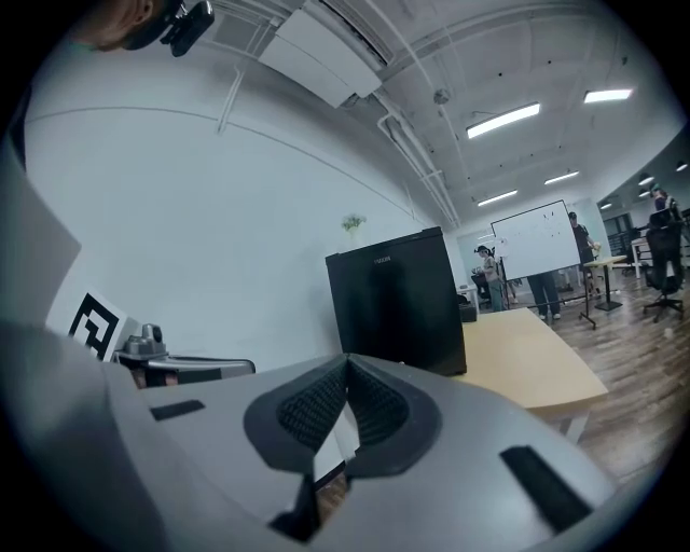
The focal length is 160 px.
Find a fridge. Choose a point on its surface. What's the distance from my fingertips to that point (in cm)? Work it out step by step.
Where the fingertips would meet: pixel (337, 351), depth ≈ 10.7 cm
Fridge: pixel (397, 300), depth ≈ 49.8 cm
Forward = object depth - fingertip depth = 49.8 - 10.7 = 39.1 cm
Right of the fingertips ≈ 16.3 cm
Down from the fingertips ≈ 2.6 cm
Straight-line distance = √(forward² + right² + down²) = √(39.1² + 16.3² + 2.6²) = 42.4 cm
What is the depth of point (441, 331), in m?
0.447
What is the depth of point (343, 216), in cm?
118.9
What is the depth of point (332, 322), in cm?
89.1
